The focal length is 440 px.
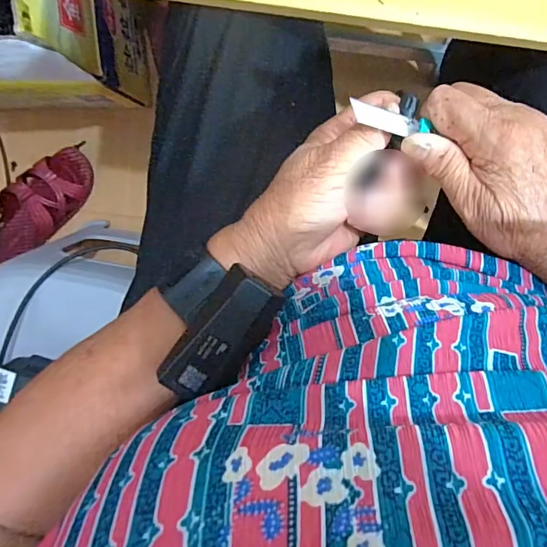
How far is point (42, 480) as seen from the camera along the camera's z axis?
0.814 ft

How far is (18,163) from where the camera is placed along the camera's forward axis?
859 mm

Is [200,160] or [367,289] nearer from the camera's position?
[367,289]

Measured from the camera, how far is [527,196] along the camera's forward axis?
220mm

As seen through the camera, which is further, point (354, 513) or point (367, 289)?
point (367, 289)

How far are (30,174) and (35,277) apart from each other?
1.094ft

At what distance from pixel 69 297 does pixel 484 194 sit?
1.692 ft

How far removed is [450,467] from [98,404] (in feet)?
0.603

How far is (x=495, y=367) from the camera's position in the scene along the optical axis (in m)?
0.183

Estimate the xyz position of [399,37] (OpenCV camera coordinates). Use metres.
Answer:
(0.088, -0.163, 0.281)

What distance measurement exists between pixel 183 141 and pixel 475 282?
213 mm

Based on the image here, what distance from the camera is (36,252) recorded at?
0.639m

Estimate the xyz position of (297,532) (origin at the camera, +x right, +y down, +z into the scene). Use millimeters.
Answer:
(9, 75, 135)

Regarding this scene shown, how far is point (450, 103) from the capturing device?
22.7cm

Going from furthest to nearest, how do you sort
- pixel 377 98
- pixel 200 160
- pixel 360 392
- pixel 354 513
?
1. pixel 200 160
2. pixel 377 98
3. pixel 360 392
4. pixel 354 513

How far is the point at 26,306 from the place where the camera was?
55.2 centimetres

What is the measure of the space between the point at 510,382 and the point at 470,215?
106mm

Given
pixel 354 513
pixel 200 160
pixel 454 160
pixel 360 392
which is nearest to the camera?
pixel 354 513

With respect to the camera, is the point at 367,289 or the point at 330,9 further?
the point at 330,9

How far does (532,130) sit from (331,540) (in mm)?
214

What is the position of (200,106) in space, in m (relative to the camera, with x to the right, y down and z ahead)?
(-0.047, -0.115, 0.304)

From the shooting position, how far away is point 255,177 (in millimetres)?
298

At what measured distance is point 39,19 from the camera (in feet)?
1.762
